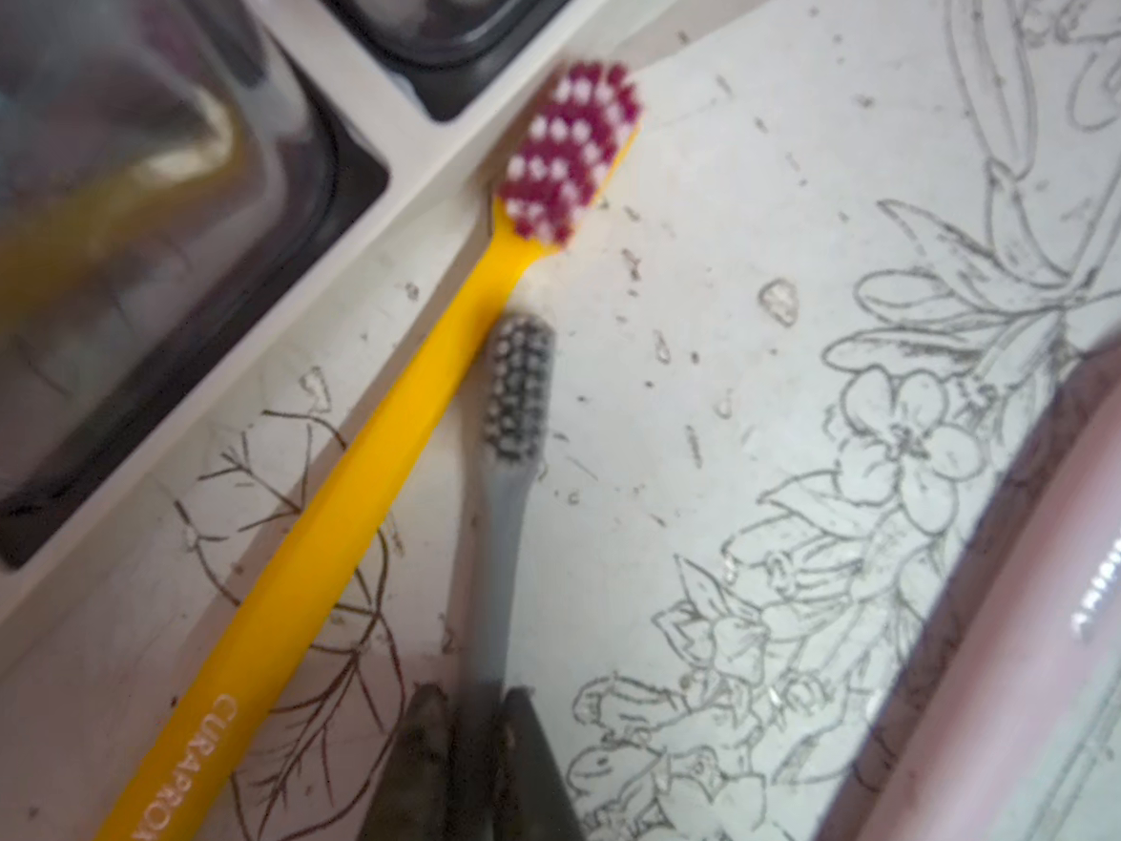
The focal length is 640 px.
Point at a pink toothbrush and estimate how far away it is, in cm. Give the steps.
Position in the image: (1075, 584)
Opposite edges: (970, 623), (1080, 687)
Apparent size = √((1080 - 970)² + (687 - 623)²) = 127 px
Real size ≈ 1.7 cm
Depth = focal length × real size / apparent size = 640 × 1.7 / 127 = 8.6 cm
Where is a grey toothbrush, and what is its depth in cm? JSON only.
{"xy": [522, 342], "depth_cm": 9.1}
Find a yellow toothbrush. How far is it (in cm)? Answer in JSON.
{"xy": [579, 136], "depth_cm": 8.3}
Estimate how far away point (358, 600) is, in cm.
9.8
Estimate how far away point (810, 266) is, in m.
0.095
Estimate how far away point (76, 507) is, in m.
0.083
